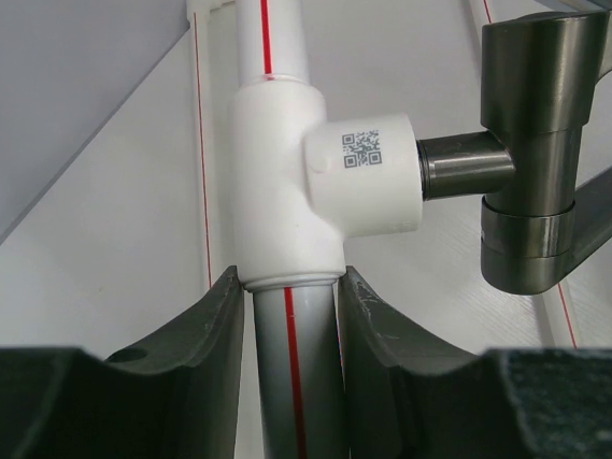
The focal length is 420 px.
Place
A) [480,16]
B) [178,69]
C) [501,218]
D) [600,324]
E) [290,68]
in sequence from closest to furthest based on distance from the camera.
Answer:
[290,68] → [501,218] → [600,324] → [480,16] → [178,69]

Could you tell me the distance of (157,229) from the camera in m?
0.559

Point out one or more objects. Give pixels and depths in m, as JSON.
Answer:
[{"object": "black tap", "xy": [539, 157], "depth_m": 0.151}]

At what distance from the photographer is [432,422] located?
0.054 m

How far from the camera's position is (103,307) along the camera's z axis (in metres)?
0.553

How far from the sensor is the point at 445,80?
514 millimetres

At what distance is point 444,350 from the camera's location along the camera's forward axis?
0.076m

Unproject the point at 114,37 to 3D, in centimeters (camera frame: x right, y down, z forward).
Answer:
(-25.9, -26.1, 55.8)

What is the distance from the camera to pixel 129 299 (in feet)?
1.798

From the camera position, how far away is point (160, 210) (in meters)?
0.563

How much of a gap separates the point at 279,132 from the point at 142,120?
53.4cm

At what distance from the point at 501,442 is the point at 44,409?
0.040 m

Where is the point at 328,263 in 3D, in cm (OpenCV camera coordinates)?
(0.7, 1.1, 12.9)

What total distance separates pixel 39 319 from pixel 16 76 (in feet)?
1.043

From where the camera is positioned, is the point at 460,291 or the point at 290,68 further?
the point at 460,291

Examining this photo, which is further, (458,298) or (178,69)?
(178,69)

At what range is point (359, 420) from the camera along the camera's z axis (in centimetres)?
10.1
